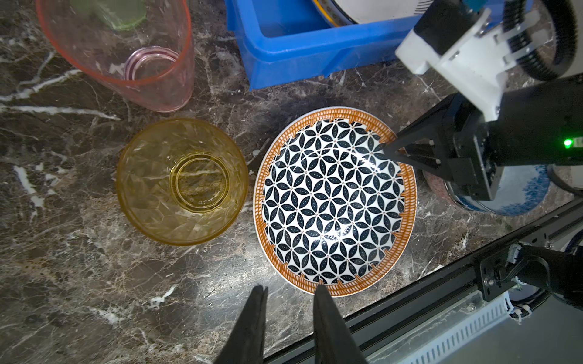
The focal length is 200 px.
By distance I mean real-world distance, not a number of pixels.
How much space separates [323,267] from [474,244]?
30.1cm

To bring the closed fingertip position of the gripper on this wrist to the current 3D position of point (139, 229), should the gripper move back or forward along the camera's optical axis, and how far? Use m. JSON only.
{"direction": "forward", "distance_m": 0.038}

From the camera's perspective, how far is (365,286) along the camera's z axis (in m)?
0.251

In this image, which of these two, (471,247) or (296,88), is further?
(471,247)

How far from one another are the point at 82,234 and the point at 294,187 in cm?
21.7

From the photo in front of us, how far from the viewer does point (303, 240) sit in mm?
250

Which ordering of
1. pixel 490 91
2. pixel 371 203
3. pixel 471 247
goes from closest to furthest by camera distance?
pixel 490 91
pixel 371 203
pixel 471 247

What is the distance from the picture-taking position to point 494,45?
0.469 ft

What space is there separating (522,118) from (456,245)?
269 mm

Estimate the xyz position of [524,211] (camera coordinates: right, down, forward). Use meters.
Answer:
(0.273, 0.032, 0.236)

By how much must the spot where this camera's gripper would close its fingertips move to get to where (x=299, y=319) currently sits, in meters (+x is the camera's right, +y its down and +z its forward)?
(0.015, 0.113, 0.167)

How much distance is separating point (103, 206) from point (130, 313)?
0.348 ft

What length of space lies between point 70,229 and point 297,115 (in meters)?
0.260

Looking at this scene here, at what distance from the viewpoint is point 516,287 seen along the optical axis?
371 millimetres

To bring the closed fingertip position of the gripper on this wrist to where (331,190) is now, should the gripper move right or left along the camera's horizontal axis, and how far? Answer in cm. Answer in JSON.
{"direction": "right", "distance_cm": 5.5}

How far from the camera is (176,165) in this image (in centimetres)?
21.5

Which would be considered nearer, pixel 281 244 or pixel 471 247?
pixel 281 244

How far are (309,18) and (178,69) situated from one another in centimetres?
19.9

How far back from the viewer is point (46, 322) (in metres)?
0.189

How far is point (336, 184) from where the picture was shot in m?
0.264

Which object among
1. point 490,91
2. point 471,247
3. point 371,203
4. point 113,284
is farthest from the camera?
point 471,247

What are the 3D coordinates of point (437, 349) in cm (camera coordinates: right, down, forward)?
(23.5, 24.7, 32.1)

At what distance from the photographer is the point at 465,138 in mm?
152

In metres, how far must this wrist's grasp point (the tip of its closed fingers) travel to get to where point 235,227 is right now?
0.157

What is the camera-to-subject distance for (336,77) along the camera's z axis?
279mm

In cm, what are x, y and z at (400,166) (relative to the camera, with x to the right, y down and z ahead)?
(14.7, -1.9, 26.9)

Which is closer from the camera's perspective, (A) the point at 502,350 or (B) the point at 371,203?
(B) the point at 371,203
